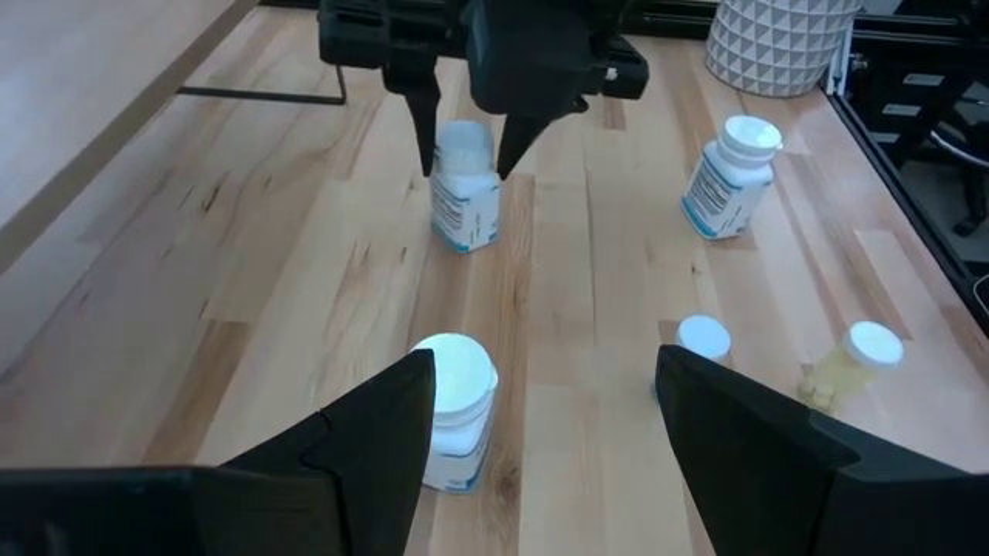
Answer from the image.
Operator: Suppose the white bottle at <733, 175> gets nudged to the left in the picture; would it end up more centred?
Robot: yes
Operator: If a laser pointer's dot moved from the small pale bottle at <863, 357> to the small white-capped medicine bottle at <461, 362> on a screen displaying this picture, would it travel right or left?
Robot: left
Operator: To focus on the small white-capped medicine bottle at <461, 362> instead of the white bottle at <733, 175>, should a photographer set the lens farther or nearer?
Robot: nearer
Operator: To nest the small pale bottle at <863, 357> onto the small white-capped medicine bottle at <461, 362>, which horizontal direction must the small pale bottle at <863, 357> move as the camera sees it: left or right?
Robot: left
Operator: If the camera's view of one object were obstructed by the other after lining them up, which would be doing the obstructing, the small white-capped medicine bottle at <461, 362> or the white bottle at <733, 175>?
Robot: the small white-capped medicine bottle
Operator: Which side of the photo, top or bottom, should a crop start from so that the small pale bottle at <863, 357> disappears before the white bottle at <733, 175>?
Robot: bottom
